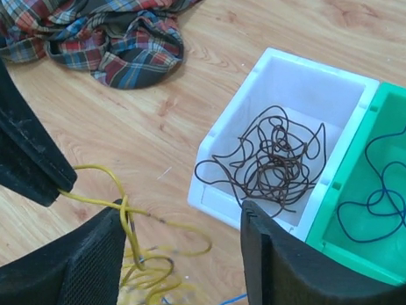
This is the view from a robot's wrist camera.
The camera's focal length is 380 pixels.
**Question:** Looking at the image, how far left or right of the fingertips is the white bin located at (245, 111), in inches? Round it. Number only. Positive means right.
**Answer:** 2

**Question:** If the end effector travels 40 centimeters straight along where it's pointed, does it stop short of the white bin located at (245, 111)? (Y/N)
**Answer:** N.

